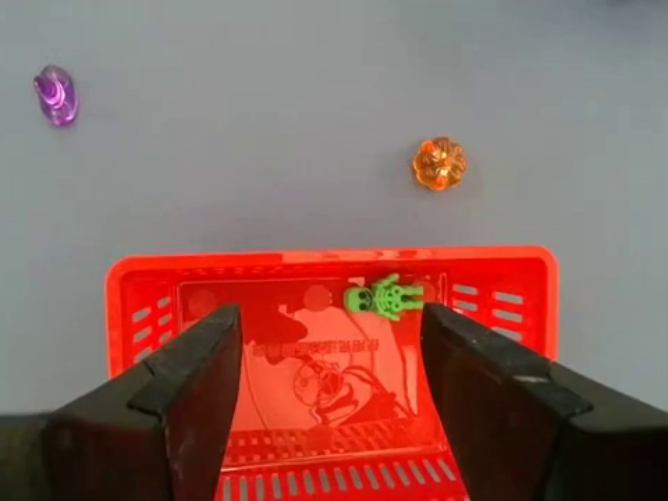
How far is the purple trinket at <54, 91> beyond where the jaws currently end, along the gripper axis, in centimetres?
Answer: The purple trinket at <54, 91>: 9.7 centimetres.
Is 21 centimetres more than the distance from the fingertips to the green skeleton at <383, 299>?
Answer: yep
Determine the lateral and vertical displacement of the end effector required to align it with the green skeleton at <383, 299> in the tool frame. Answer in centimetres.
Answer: It's 2.8 centimetres right and 3.4 centimetres down.
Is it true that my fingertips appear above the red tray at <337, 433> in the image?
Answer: Yep.
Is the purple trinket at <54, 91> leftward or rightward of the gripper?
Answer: From what I can see, left.
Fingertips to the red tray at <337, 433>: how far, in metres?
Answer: 0.118 metres away.
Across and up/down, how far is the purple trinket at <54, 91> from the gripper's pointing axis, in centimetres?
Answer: Shift 10.8 centimetres left and 5.2 centimetres up.
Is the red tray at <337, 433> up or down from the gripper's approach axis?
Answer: Go down.
